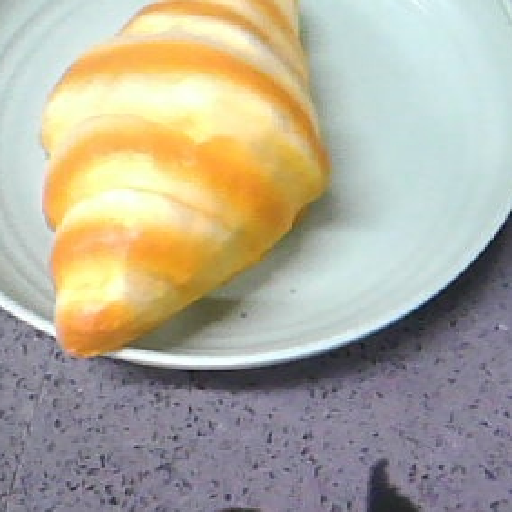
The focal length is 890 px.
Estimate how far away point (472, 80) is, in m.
0.302
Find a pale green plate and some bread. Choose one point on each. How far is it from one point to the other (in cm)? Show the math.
Pale green plate: pixel (425, 77), depth ≈ 31.0 cm
Bread: pixel (184, 144), depth ≈ 23.4 cm
Gap in the image plane ≈ 8.4 cm
Depth gap = 31.0 - 23.4 = 7.6 cm
Distance = √(gap in the image plane² + depth gap²) = √(8.4² + 7.6²) = 11.3 cm
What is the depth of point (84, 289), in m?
0.228
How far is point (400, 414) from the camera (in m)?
0.261
